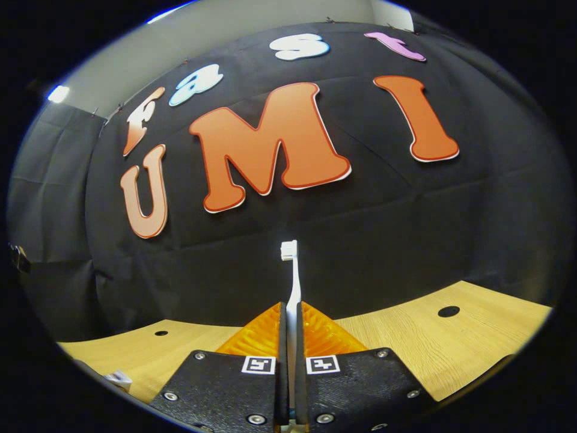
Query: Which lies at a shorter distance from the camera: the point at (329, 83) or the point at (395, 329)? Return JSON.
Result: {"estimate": "point at (395, 329)"}
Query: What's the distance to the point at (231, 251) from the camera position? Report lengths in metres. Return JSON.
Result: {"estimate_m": 0.511}
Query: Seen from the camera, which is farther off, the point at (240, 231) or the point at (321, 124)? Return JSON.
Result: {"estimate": "point at (240, 231)"}
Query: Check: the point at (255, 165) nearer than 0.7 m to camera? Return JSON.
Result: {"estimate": true}
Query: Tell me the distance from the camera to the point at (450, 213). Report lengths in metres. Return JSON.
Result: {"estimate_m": 0.370}
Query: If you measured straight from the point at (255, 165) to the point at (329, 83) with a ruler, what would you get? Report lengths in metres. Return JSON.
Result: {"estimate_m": 0.339}
